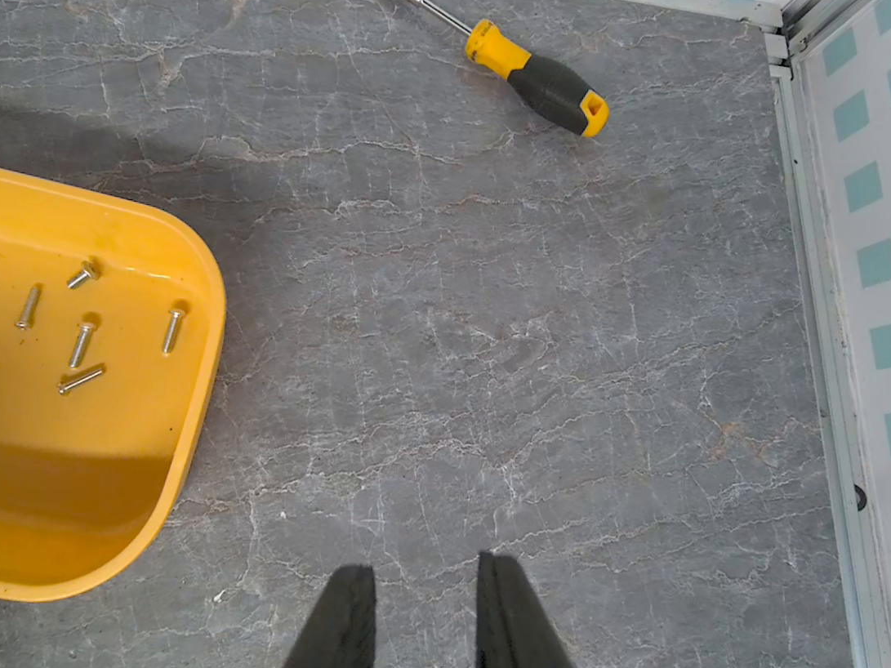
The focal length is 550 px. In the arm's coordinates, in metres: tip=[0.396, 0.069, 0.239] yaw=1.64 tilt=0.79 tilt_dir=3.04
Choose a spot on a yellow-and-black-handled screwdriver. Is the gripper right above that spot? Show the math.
Yellow-and-black-handled screwdriver: pixel (538, 75)
Where the gripper would land: (360, 523)
Offset right in the picture ≈ 0.108 m
Offset up in the picture ≈ 0.272 m
Picture right, in the arm's axes = (cos(yaw), sin(yaw)) = (cos(1.64), sin(1.64)) = (-0.069, 0.998)
Picture up, in the arm's axes = (-sin(yaw), cos(yaw)) = (-0.998, -0.069)
Move = offset right × picture right + offset up × picture up = 0.108 × (-0.069, 0.998) + 0.272 × (-0.998, -0.069) = (-0.279, 0.089) m
New position = tip + move = (0.396, 0.069) + (-0.279, 0.089) = (0.117, 0.158) m
Length of the move = √((-0.279)² + 0.089²) = 0.293 m
Lined up (within 0.02 m)? 0.293 ≥ 0.02, so no
